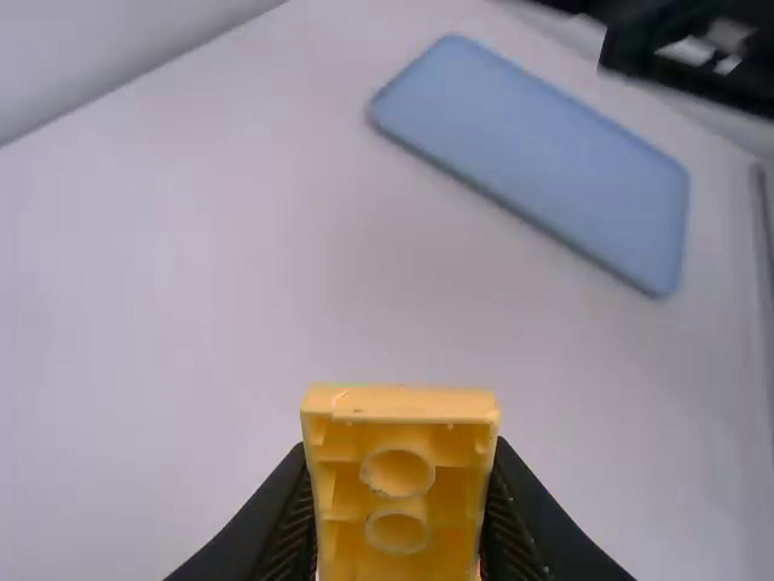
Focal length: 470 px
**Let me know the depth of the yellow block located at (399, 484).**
About 8.0 centimetres from the camera.

